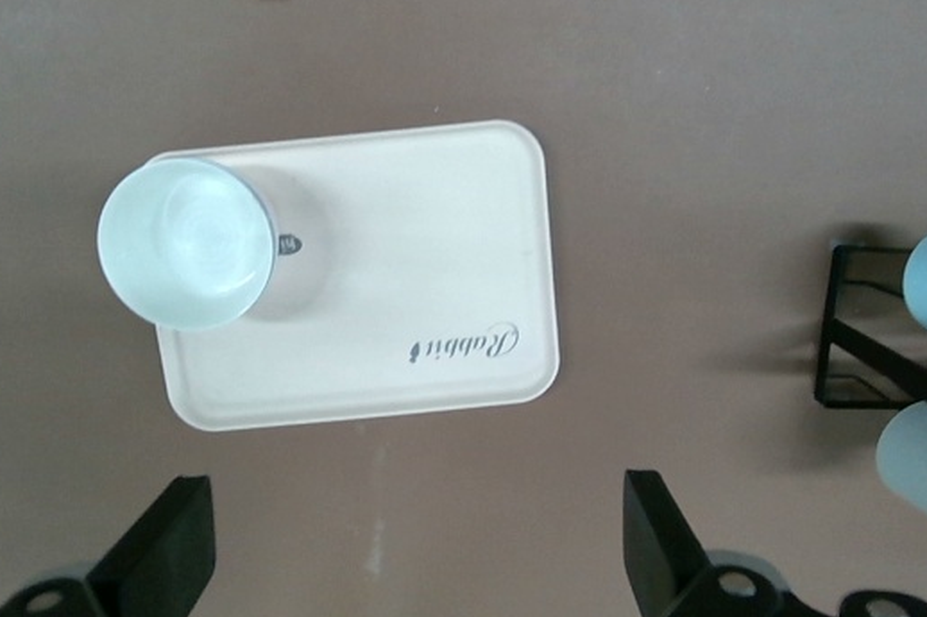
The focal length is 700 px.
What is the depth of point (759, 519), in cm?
57.1
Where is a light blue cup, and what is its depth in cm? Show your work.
Location: (187, 235)
Opposite edges: (105, 204), (266, 284)
Span in the image = √((266 − 105)² + (284 − 204)²) = 180 px
Real span ≈ 11.8 cm
Distance = focal length × real span / span in the image = 700 × 11.8 / 180 = 45.9 cm
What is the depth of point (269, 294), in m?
0.53
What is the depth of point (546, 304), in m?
0.54
